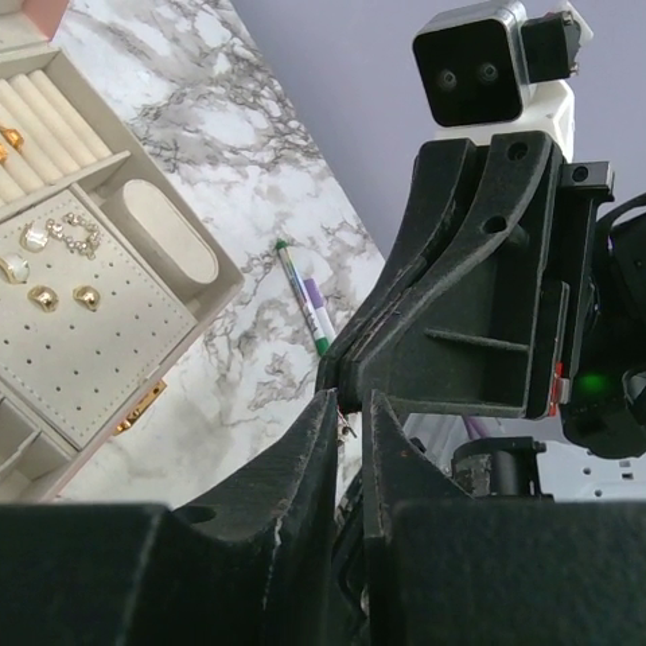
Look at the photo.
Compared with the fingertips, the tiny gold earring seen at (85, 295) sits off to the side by 134 millimeters to the left.
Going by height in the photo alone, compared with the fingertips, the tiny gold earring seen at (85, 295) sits higher.
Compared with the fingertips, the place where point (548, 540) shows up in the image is lower.
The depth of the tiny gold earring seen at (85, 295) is 281 millimeters.
